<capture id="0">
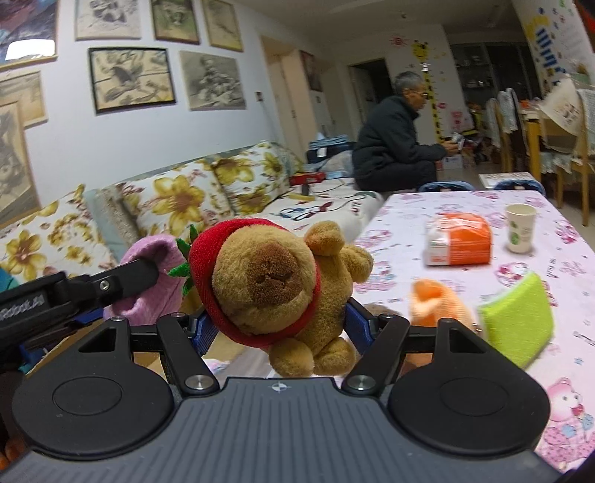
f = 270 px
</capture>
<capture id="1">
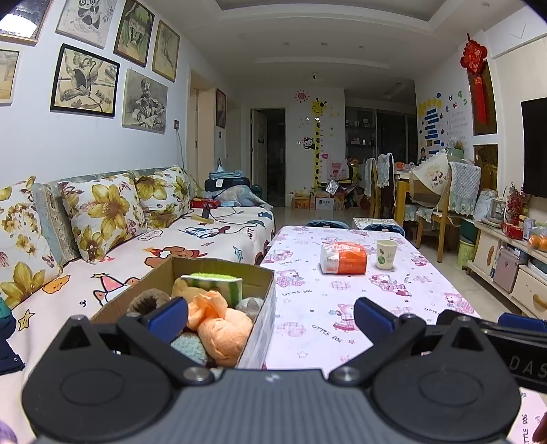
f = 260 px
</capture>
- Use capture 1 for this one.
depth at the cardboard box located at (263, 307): 0.30 metres
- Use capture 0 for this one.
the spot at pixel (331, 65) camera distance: 3.25 metres
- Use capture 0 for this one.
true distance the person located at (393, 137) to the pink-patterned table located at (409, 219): 0.75 metres
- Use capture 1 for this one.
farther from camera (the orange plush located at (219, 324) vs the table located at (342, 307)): The table
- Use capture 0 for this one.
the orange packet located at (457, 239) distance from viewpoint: 0.34 metres
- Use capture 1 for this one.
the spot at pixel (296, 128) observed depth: 3.77 metres
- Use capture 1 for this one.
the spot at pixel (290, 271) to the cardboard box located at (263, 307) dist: 0.36 metres
